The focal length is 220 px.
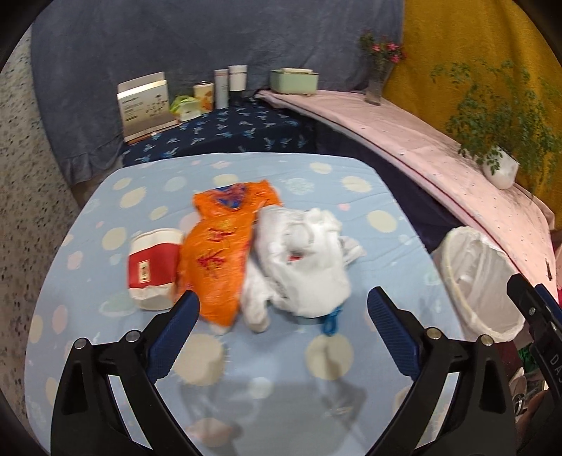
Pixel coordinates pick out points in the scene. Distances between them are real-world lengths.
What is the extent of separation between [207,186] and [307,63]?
945 millimetres

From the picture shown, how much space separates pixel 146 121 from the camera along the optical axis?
0.64m

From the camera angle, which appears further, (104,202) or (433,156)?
(433,156)

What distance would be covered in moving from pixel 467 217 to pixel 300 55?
3.297 feet

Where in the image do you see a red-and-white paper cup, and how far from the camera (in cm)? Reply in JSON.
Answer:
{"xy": [155, 268], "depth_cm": 21.4}

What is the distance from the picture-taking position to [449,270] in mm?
254

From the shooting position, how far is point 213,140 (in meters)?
0.60

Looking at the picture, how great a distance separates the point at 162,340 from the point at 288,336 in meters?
0.17

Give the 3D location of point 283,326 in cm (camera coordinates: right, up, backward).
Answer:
(0.2, -10.6, -21.6)

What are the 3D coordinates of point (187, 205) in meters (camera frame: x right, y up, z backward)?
(-0.156, 0.037, -0.335)

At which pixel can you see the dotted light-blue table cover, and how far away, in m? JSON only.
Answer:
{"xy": [309, 168], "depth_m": 0.436}

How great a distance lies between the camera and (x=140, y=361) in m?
0.05

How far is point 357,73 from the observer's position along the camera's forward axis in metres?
0.98

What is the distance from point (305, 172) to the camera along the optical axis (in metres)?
0.42

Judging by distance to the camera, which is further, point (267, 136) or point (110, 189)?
point (267, 136)

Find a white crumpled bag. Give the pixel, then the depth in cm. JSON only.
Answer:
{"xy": [302, 260], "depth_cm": 21.2}

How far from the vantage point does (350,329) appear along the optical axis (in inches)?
8.44

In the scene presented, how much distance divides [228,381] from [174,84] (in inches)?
39.32

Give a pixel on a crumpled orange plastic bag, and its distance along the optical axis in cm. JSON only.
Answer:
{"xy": [221, 260], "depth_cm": 21.6}

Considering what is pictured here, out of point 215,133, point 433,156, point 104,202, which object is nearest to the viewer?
point 104,202

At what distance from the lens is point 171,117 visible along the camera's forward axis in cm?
66.8
